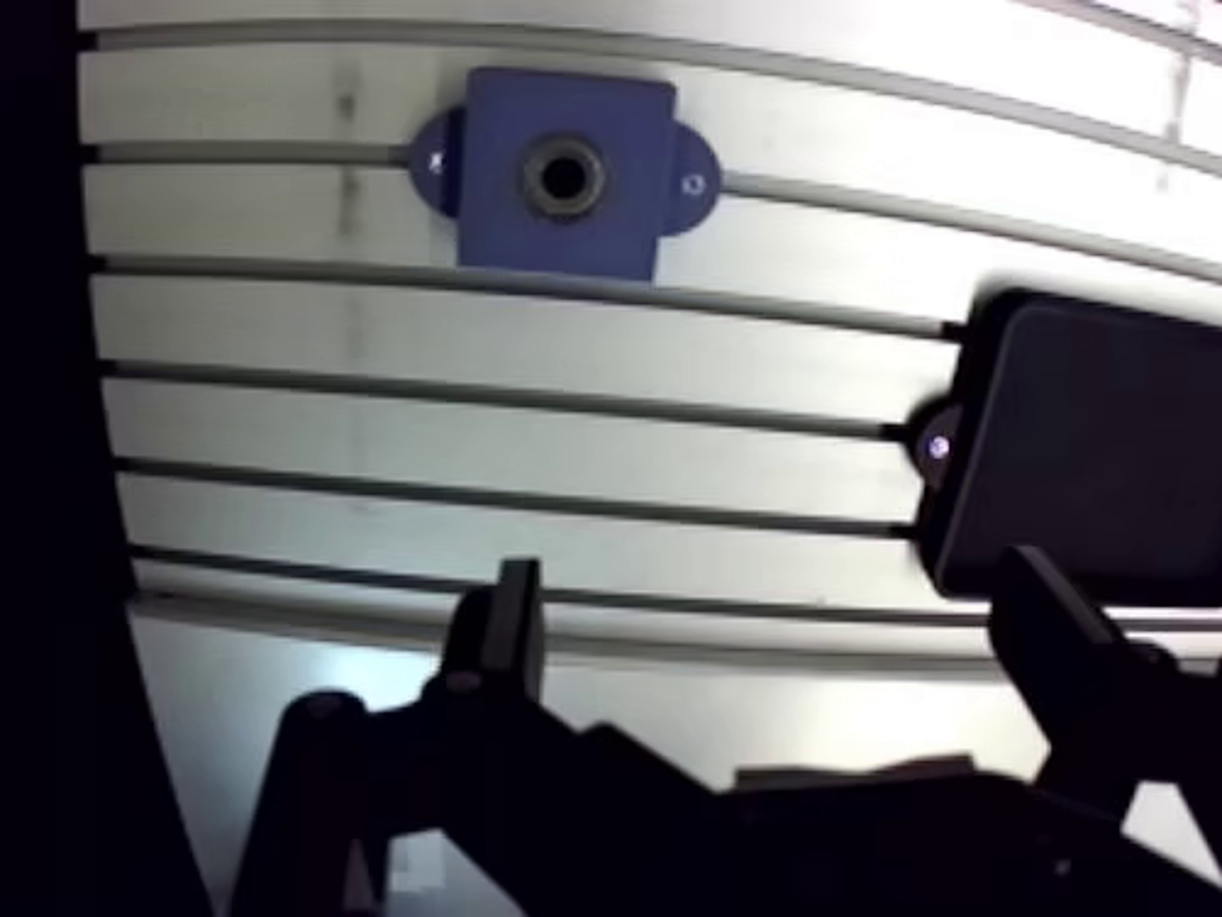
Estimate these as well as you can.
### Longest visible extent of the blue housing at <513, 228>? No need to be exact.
Roughly 0.12 metres at its longest.

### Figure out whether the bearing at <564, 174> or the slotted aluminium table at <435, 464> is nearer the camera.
The bearing is closer.

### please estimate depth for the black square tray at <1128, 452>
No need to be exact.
Close to 0.40 metres.

